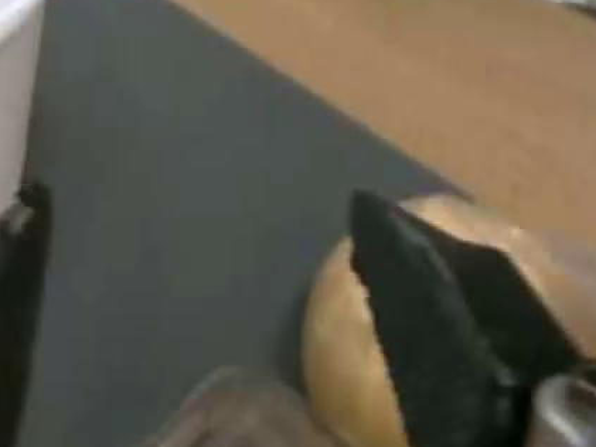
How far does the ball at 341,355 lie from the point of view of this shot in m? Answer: It's roughly 0.206 meters from the lens.
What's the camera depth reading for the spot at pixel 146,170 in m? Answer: 0.301 meters, roughly.
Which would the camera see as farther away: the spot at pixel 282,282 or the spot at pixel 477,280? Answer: The farther one is the spot at pixel 282,282.
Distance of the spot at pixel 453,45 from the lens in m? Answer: Close to 0.467 meters.
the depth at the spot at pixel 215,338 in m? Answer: Roughly 0.247 meters from the viewpoint.
